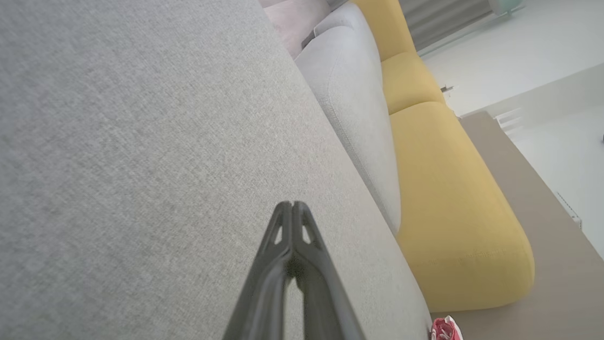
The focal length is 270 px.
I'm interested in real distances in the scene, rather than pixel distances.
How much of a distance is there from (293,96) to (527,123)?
2200 millimetres

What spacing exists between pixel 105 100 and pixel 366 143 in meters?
0.68

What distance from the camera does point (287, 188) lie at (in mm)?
238

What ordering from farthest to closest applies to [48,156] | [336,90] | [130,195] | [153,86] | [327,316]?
1. [336,90]
2. [153,86]
3. [130,195]
4. [48,156]
5. [327,316]

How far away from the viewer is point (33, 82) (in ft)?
0.35

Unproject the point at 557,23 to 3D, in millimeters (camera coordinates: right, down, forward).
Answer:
(2156, -1245, 2251)

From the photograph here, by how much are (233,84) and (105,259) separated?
16.1 cm

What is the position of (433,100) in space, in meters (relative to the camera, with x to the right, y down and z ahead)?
(0.808, -0.424, 1.677)

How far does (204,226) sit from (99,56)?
106 millimetres

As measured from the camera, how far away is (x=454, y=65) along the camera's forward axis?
2.61 metres

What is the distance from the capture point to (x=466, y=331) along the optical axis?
86.8 cm

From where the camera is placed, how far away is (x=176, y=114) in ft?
0.53

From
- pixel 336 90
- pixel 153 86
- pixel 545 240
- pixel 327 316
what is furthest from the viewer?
pixel 545 240

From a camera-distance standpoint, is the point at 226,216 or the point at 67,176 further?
the point at 226,216

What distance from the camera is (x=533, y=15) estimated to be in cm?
260.9

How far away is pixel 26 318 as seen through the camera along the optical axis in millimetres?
83

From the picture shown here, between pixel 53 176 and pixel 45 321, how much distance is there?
2.23 inches

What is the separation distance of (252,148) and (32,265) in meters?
0.15

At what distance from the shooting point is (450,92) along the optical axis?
223.7cm

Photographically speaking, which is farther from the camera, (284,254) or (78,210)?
(78,210)

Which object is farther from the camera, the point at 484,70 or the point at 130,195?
the point at 484,70

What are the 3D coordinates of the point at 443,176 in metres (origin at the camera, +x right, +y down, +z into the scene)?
(0.561, 0.028, 1.065)

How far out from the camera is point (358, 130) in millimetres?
727
